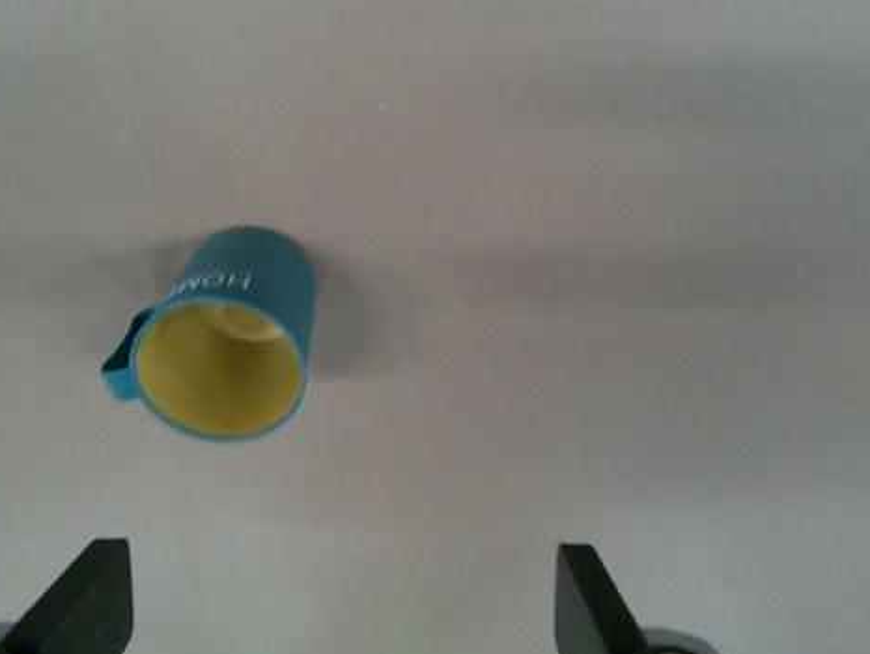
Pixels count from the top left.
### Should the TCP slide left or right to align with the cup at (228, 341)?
left

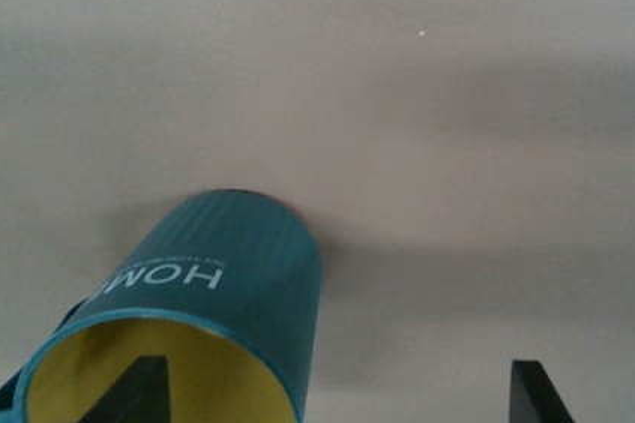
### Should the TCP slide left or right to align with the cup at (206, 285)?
left

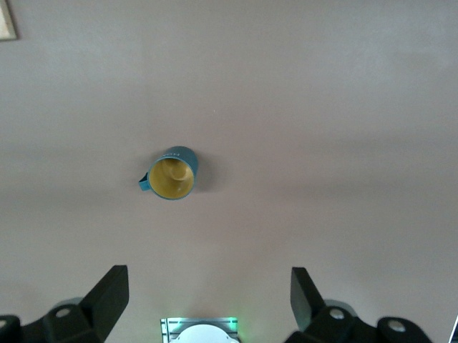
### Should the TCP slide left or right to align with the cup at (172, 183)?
left

